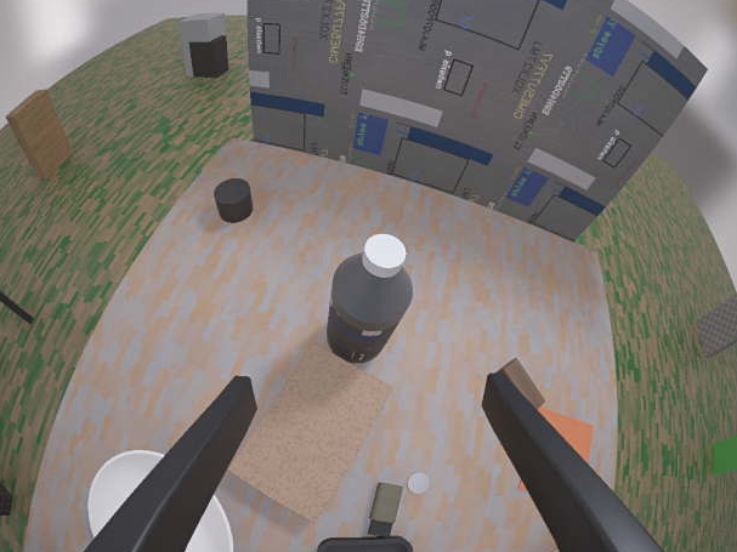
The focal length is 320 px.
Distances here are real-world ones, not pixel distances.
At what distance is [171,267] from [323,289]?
0.688 ft

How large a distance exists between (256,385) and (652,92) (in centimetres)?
72.6

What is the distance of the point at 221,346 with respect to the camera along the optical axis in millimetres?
333

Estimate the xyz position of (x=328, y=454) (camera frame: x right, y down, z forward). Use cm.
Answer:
(-3.7, 16.8, 26.8)

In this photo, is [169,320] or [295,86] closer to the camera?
[169,320]

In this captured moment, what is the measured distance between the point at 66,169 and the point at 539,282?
2611mm

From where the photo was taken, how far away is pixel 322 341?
358 millimetres

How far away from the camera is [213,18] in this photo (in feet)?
5.637

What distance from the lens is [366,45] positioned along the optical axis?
42.5 centimetres

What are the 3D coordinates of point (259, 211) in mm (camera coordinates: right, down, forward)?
(-159, -94, 443)

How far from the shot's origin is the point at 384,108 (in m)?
0.519

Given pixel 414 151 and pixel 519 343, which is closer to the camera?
pixel 519 343

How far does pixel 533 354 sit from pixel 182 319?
456 mm

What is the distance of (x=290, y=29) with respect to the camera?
41.8cm

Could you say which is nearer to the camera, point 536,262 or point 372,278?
point 372,278

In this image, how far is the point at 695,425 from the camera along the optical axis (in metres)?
1.131

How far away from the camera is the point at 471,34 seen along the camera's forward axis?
368 millimetres
